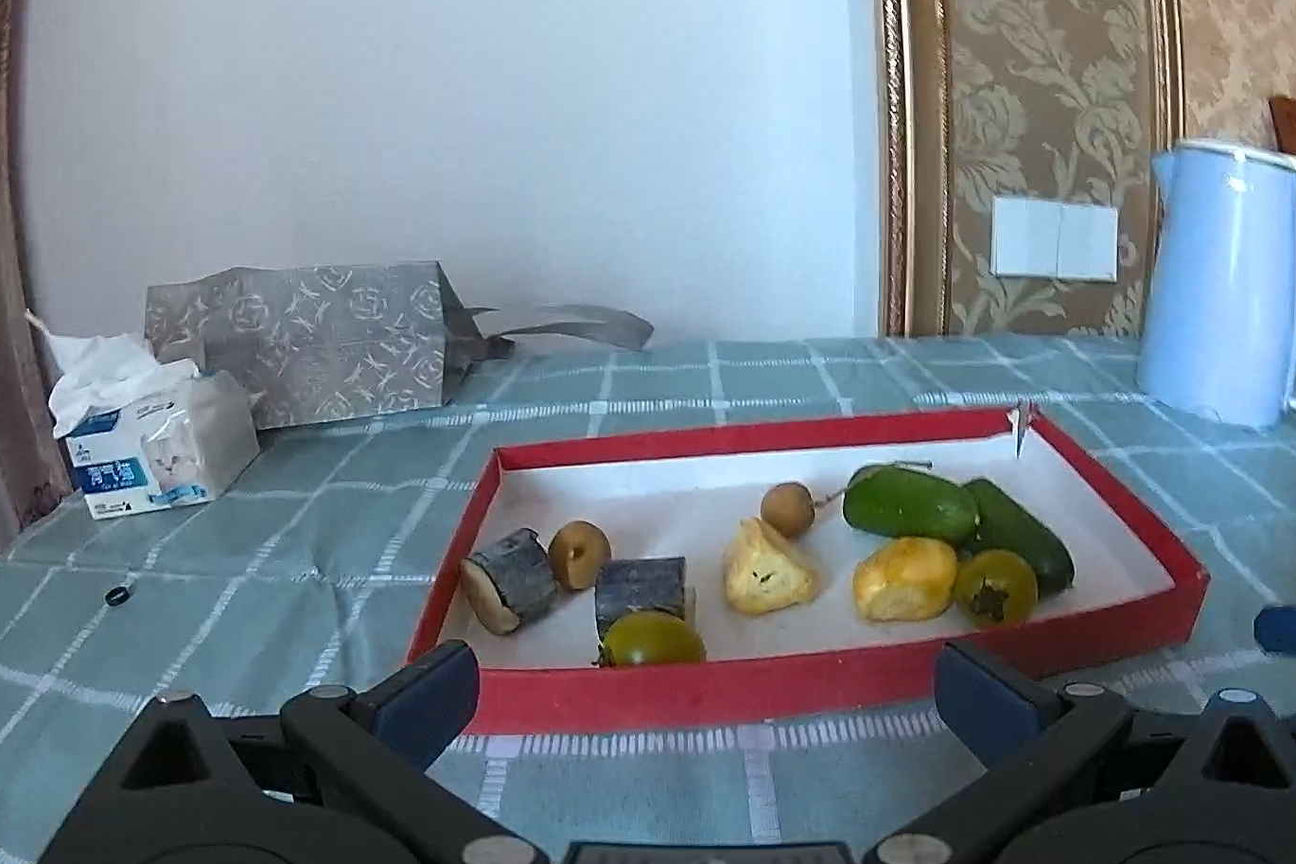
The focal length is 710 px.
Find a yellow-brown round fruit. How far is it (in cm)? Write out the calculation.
Position in the image: (575, 554)
Edge pixels: (558, 583), (595, 526)
Span in pixels = √((595 - 558)² + (583 - 526)²) = 68 px
Physical span ≈ 3.0 cm
Distance from the camera = focal length · physical span / span in pixels = 710 · 3.0 / 68 = 31.3 cm
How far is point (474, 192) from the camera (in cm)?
74.7
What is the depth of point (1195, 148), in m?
0.432
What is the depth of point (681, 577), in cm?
26.4
